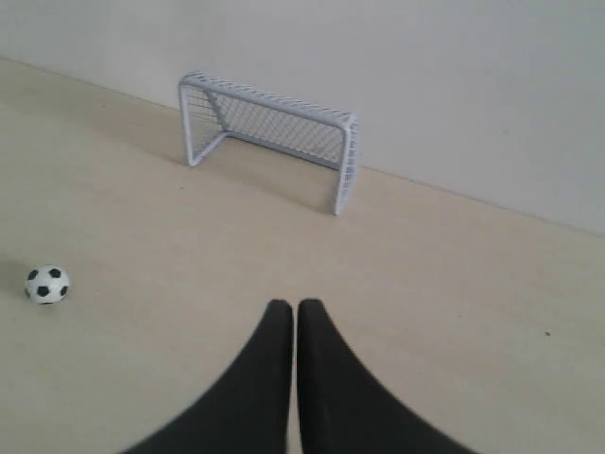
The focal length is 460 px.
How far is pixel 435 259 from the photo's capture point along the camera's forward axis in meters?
0.51

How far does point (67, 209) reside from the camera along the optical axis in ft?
1.71

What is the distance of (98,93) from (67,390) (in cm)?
48.1

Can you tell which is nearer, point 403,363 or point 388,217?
point 403,363

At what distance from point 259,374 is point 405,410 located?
0.03m

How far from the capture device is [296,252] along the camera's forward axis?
0.50 meters

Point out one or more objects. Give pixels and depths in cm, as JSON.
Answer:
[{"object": "goal", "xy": [269, 123], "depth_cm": 60.6}, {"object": "ball", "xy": [47, 283], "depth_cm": 40.7}]

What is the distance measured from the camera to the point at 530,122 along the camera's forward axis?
1.630 feet

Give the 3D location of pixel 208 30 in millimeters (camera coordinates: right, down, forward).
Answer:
(-114, -219, 581)

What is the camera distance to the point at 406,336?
0.43m

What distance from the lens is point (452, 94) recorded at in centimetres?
51.1

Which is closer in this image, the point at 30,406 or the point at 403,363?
the point at 30,406

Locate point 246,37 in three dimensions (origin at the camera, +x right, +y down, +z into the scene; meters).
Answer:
(-0.066, -0.205, 0.566)

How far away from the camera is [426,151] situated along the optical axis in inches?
22.39

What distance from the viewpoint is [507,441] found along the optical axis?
1.204ft

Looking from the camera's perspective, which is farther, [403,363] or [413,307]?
[413,307]

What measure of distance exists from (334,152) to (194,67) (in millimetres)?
221

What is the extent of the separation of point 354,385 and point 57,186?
1.822 feet
